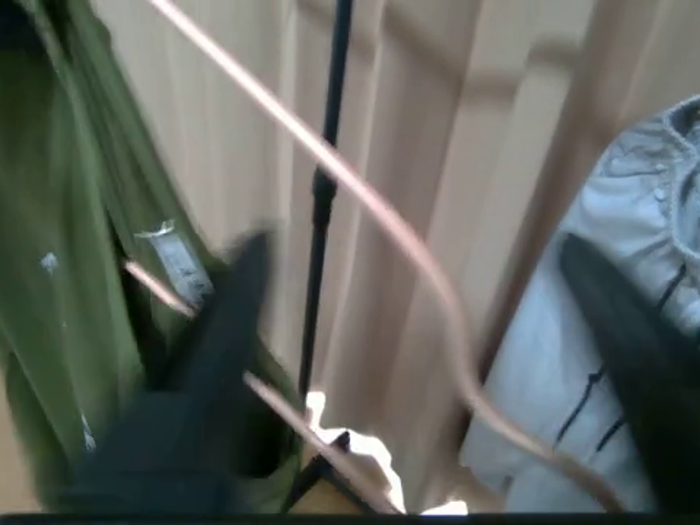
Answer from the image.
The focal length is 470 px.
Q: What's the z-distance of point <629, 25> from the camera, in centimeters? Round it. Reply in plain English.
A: From the lens, point <629, 25> is about 47 cm away.
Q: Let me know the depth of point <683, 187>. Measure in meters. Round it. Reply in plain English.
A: Point <683, 187> lies at roughly 0.36 m from the camera.
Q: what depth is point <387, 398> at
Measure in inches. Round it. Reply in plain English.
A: The distance from the camera to point <387, 398> is 44 in.
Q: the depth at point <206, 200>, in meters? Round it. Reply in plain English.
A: In camera coordinates, point <206, 200> has a depth of 1.14 m.
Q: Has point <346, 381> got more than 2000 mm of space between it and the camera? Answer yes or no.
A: No.
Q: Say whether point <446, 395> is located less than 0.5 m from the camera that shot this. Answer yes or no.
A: No.
